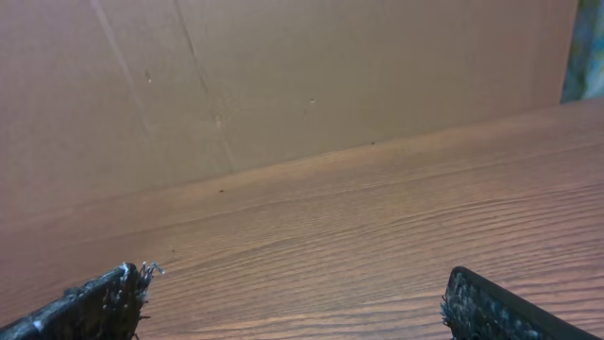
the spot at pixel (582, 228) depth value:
0.317 m
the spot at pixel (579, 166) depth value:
0.407 m
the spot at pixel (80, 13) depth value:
0.534 m
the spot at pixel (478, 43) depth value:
0.553 m
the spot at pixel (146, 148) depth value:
0.639 m
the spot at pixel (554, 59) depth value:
0.565 m
